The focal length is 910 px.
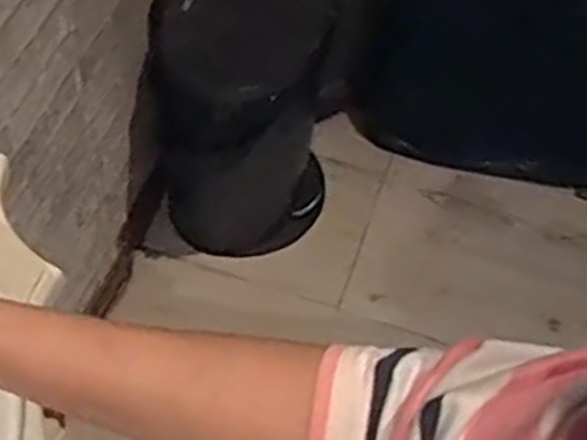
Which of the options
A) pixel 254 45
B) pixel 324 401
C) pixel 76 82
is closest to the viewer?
pixel 324 401

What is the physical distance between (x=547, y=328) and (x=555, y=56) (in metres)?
0.522

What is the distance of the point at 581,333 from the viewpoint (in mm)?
1565

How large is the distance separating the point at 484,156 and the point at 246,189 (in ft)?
1.770

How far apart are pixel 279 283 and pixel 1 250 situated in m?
0.929

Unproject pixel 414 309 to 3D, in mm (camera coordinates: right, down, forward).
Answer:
(209, 156, 1595)

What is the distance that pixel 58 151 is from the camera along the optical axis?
1204mm

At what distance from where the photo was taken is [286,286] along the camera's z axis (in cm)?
158.8

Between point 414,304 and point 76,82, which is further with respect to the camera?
point 414,304

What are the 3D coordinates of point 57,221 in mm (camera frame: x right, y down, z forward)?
(-334, 2, 1272)

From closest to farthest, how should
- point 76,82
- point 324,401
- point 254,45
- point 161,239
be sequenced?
point 324,401
point 76,82
point 254,45
point 161,239

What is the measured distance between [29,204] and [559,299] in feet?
3.051

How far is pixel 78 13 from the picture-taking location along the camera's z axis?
1.148m

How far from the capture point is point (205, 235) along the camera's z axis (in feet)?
5.230

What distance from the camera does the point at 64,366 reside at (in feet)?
1.419

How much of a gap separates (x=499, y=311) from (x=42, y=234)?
0.801 metres

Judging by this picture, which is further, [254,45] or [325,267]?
[325,267]

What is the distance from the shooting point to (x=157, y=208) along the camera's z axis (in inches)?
61.89

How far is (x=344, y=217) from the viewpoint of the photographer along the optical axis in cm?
165.0

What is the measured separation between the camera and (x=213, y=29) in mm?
1322

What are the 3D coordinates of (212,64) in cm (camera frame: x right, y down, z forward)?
(-11.9, -22.8, 131.5)

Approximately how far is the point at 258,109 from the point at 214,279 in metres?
0.381
